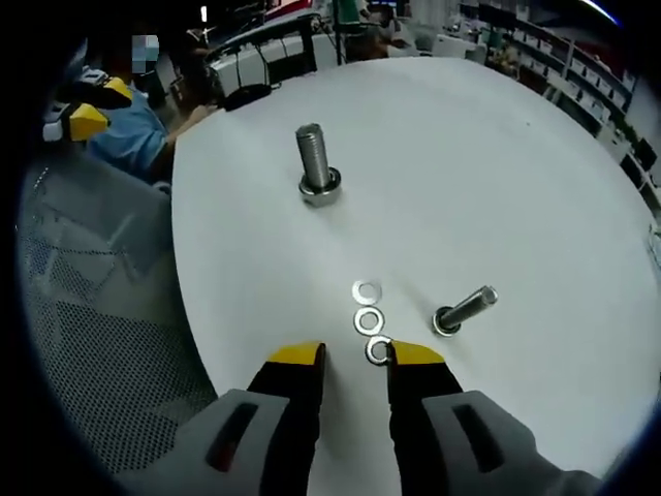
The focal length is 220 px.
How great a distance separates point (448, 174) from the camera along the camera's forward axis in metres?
0.194

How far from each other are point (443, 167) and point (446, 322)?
0.517 ft

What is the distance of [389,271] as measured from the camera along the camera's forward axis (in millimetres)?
149

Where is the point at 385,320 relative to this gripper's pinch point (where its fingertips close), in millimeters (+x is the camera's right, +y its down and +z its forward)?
(13, -8, 4)

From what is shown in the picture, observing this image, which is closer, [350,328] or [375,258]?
[350,328]

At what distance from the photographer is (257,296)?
14.6cm

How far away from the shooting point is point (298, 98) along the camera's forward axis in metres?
0.326

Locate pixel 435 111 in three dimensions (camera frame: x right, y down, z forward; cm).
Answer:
(13.7, -20.9, 27.0)

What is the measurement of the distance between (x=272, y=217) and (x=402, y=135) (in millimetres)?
177

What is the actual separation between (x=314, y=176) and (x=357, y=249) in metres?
0.065

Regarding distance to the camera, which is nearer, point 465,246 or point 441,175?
point 465,246

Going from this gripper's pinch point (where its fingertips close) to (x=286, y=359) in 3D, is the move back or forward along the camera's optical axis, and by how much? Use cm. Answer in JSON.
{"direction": "back", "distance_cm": 4.2}

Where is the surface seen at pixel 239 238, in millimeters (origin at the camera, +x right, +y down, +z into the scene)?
(-94, -7, 174)

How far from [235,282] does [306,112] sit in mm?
273

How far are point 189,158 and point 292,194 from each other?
0.244m

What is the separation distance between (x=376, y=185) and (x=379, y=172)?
0.019 m

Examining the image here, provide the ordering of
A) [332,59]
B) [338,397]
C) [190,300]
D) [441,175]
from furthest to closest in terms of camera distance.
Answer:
[332,59] > [441,175] > [190,300] > [338,397]

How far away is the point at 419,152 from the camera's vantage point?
21.4 centimetres

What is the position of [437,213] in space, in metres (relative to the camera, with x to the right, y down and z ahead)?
(0.076, -0.028, 0.171)

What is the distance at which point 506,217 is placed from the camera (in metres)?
0.163

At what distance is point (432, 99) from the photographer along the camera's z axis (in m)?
0.296

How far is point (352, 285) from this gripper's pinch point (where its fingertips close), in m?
0.035

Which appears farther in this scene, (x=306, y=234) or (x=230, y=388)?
(x=306, y=234)

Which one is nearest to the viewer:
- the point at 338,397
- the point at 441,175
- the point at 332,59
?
the point at 338,397

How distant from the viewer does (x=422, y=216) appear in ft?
0.557

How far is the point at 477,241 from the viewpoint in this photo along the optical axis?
0.154 metres

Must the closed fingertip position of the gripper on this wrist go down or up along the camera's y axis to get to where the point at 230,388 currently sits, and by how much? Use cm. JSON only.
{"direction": "down", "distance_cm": 4.2}
